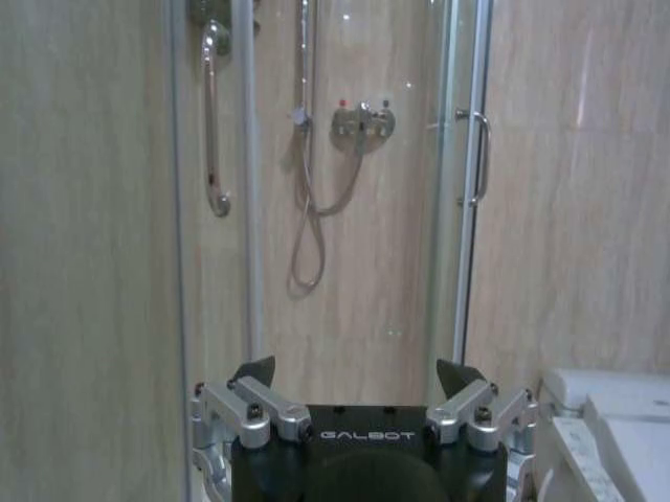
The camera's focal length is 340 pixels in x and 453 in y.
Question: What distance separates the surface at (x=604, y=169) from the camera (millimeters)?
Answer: 1123 millimeters.

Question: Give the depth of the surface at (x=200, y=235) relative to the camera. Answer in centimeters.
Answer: 43.6 centimeters.

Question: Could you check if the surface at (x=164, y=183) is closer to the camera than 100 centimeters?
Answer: Yes.

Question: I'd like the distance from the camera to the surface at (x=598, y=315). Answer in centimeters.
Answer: 116.3 centimeters.

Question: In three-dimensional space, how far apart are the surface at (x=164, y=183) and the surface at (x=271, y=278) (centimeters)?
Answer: 78.2 centimeters.

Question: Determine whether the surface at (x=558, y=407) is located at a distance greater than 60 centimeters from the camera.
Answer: Yes.

